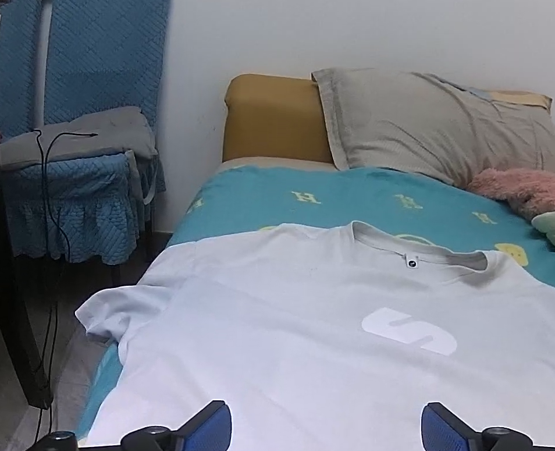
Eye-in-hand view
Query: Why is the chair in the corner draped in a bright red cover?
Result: The cover on that chair is actually blue, not red.
Query: between the teal bed sheet located at (x=382, y=197) and the grey pillow located at (x=440, y=127) which is further from camera
Result: grey pillow
Query: If you stretched a string from the teal bed sheet located at (x=382, y=197) straight to the spot at (x=381, y=21), how long would it be, in millimeters? Just the number.
Result: 582
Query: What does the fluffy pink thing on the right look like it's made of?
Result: Soft plush fabric
Query: I'd like to know the distance between the pale grey-white T-shirt located at (x=301, y=343) and the grey pillow located at (x=440, y=127). Answer in millimeters. Just the number.
Result: 781
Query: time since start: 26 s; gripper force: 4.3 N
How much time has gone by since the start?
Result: It has been 26 seconds since the start.
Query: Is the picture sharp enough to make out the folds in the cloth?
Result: Yes, the folds and creases in the cloth can be made out.
